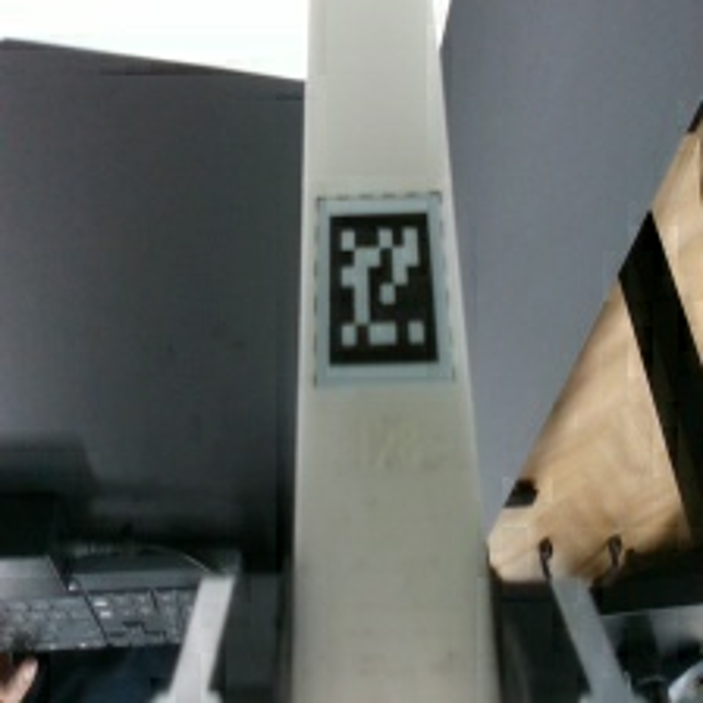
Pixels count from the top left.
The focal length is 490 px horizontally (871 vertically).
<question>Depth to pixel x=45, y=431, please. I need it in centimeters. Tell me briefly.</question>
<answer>It's 36.8 cm away.</answer>
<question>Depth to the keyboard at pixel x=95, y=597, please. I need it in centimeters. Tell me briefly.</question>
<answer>It's 47.6 cm away.</answer>
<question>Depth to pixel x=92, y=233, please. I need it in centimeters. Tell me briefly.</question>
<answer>It's 28.1 cm away.</answer>
